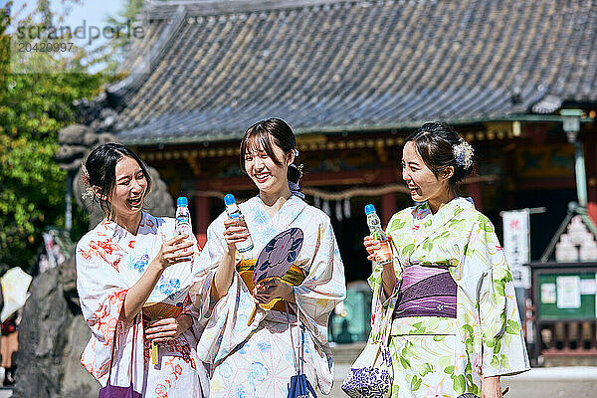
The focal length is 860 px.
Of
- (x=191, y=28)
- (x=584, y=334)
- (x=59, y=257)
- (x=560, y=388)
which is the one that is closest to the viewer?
(x=560, y=388)

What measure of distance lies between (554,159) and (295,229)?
11073mm

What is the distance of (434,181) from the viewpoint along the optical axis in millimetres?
3777

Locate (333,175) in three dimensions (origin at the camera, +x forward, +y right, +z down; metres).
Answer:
(14.20, 0.58, -0.39)

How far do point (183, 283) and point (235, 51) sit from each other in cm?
1355

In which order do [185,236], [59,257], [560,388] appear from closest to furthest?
[185,236] → [560,388] → [59,257]

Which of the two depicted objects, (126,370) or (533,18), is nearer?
(126,370)

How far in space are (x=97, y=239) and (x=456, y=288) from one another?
1.55 metres

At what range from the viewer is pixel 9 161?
1762 centimetres

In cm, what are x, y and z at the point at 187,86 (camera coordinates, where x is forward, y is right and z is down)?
(1609, -207, -211)

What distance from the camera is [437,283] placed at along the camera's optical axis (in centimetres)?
368

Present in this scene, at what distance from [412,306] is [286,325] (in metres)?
0.55

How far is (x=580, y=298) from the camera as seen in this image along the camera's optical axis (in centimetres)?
1068

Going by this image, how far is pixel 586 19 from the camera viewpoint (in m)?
14.9

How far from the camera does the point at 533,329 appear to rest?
35.8 ft

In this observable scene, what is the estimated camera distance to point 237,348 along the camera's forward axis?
12.0ft

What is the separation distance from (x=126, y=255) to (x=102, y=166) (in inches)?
15.8

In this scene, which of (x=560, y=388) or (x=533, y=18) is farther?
(x=533, y=18)

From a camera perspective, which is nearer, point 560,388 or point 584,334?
point 560,388

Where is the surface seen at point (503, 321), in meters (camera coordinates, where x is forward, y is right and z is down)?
(3.55, 0.85, 0.51)

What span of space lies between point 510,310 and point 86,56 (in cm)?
1845

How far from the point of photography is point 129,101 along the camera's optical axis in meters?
15.9

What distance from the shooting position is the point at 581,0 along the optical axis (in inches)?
613
